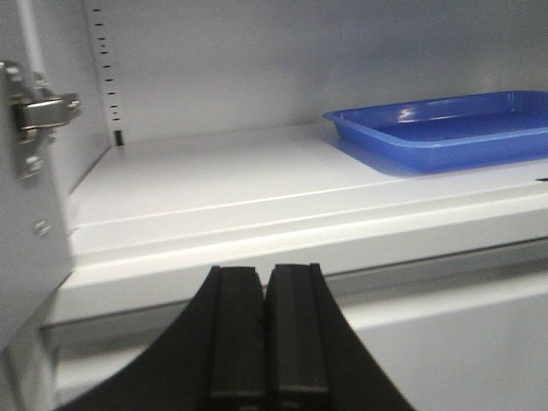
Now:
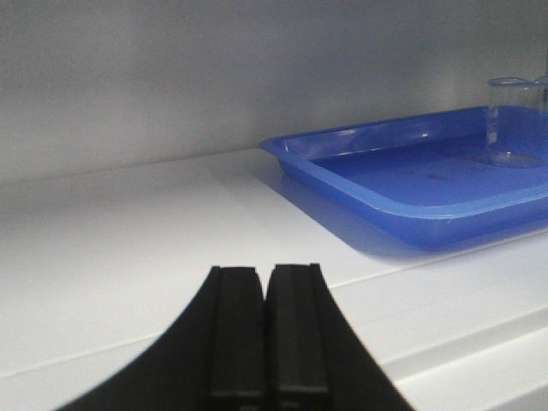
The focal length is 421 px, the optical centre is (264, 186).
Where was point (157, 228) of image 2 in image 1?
[251, 162]
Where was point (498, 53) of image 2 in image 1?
[541, 46]
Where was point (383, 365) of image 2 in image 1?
[376, 211]
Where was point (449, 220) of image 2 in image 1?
[433, 149]
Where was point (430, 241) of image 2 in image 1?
[424, 166]
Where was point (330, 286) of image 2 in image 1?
[357, 187]
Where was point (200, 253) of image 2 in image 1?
[279, 173]
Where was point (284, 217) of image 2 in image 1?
[335, 158]
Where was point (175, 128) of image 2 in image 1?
[259, 103]
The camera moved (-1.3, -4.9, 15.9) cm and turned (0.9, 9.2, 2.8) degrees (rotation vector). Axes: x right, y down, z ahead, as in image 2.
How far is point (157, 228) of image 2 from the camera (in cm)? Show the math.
In image 1: (251, 162)
Lens distortion: small
With the camera's turn undone = (251, 162) rotated by (-0.9, -9.2, -2.8) degrees = (181, 171)
Disparity in y = 171 - 228 = -57 px
Pixels from centre = 171 - 186 = -15 px
Depth = (focal length × move down - pixels from centre × move ahead) / disparity = (421 × (-4.9) - (-15) × 15.9) / (-57) = (-2062.9 - (-238.5)) / (-57) = -1824.4 / (-57) = 32.0 cm
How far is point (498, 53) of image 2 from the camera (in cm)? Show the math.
In image 1: (541, 46)
Lens distortion: small
With the camera's turn undone = (541, 46) rotated by (-0.9, -9.2, -2.8) degrees = (446, 54)
Disparity in x = 446 - 498 = -52 px
Pixels from centre = 446 - 264 = 182 px
Depth = (focal length × move right - pixels from centre × move ahead) / disparity = (421 × (-1.3) - 182 × 15.9) / (-52) = (-547.3 - 2893.8) / (-52) = -3441.1 / (-52) = 66.2 cm
